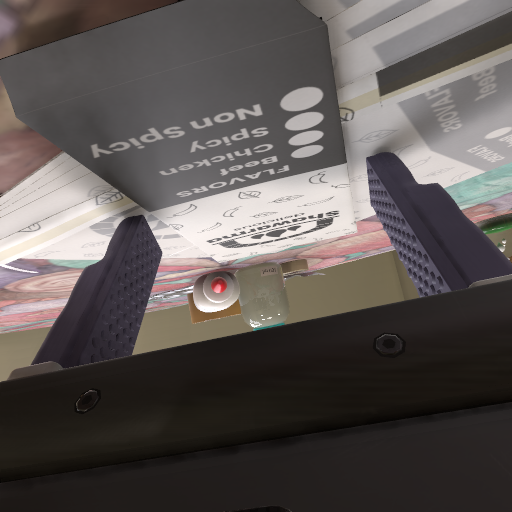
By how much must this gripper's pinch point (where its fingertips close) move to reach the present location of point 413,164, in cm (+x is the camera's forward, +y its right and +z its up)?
(0.9, 6.5, 1.9)

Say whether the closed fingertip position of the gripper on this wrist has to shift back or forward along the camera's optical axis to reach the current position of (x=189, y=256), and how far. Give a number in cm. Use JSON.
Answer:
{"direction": "forward", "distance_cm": 11.4}

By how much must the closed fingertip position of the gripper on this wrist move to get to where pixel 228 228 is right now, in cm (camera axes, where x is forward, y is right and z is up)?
(4.8, -1.4, -0.4)

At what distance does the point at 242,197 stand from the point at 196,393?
10.0 centimetres

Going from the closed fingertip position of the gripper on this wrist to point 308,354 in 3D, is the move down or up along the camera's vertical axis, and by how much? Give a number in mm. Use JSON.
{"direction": "down", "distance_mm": 34}

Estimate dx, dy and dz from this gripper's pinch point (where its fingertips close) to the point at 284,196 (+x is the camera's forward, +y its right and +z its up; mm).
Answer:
(10, 12, 6)

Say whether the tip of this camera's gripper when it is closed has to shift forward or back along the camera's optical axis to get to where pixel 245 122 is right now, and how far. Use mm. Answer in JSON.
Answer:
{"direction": "back", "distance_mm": 61}

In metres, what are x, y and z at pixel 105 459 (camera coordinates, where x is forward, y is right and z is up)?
(0.056, -0.022, -0.030)

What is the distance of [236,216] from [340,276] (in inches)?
54.50

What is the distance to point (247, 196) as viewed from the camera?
0.495ft

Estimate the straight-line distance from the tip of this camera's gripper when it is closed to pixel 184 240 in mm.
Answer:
74

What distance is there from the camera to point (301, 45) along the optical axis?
66 mm

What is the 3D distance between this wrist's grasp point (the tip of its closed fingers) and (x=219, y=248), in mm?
102

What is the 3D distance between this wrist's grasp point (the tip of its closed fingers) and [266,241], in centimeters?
11.1

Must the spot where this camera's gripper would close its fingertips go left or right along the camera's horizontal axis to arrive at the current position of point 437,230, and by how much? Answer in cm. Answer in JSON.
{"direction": "right", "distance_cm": 4.5}

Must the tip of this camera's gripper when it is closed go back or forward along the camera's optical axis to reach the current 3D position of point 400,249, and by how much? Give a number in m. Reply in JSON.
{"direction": "back", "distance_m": 0.036}

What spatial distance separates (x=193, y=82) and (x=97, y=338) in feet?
0.227

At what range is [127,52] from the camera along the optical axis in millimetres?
61

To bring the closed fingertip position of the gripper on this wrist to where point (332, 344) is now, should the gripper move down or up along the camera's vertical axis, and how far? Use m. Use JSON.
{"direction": "down", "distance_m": 0.033}

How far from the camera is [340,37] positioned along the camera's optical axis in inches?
2.90
